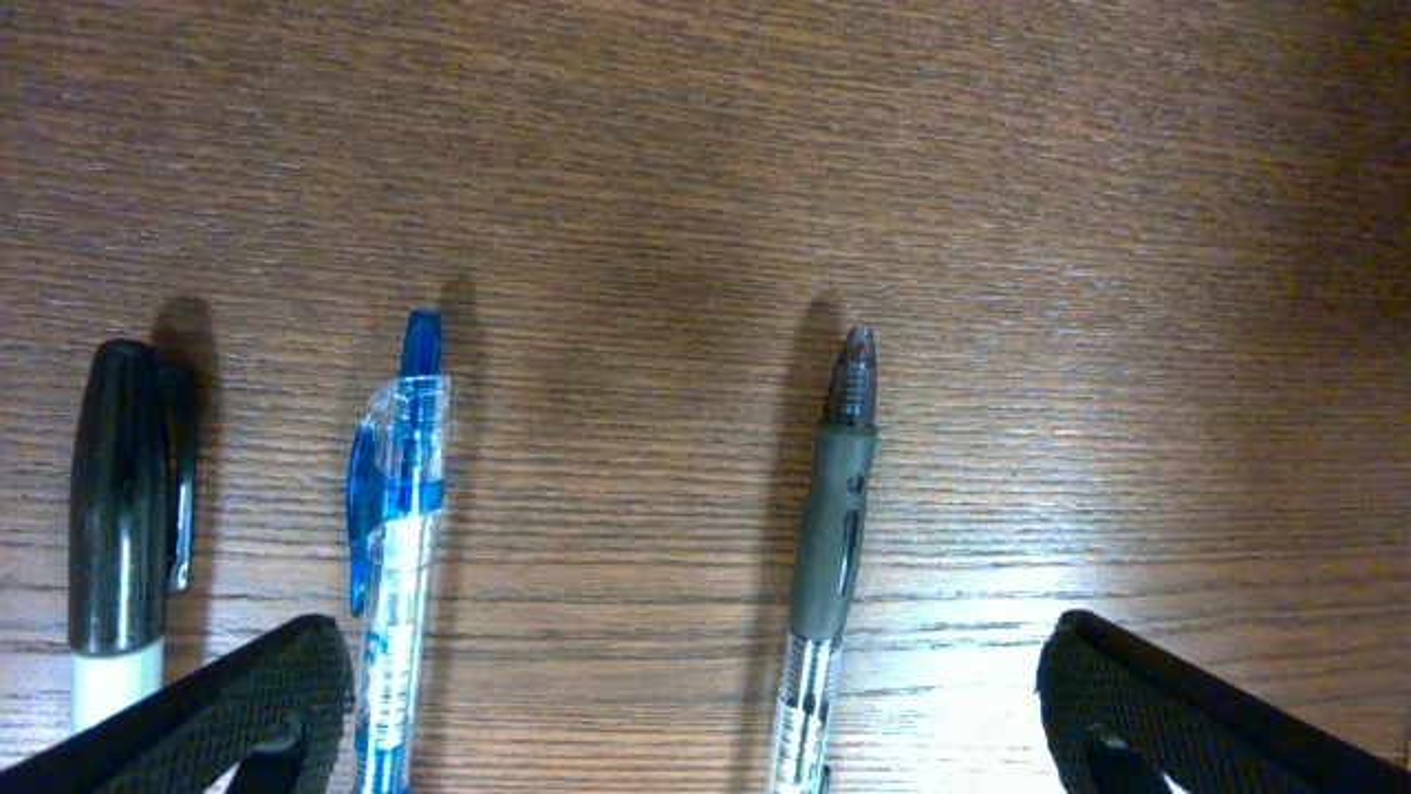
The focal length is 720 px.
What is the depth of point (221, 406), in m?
0.121
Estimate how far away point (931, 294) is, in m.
0.132
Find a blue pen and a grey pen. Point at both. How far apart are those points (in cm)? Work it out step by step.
Blue pen: at (400, 444), depth ≈ 11.7 cm
Grey pen: at (845, 442), depth ≈ 12.5 cm
Difference across the image ≈ 7.4 cm
Depth difference = 12.5 − 11.7 = 0.8 cm
Distance = √(difference across the image² + depth difference²) = √(7.4² + 0.8²) = 7.4 cm
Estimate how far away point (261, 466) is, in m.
0.124
